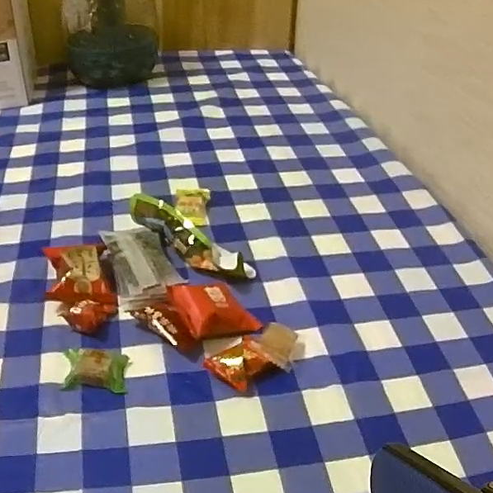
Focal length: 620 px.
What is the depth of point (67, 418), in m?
0.375
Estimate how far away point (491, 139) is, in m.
0.463
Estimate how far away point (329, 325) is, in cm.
43.2
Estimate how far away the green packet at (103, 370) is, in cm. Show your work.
Real size: about 3.5 cm
Edges: (70, 368), (123, 372)
Size in the image = sqrt((123 - 70)^2 + (372 - 368)^2) = 53 px
Depth = focal length * real size / size in the image = 620 * 3.5 / 53 = 40.9 cm
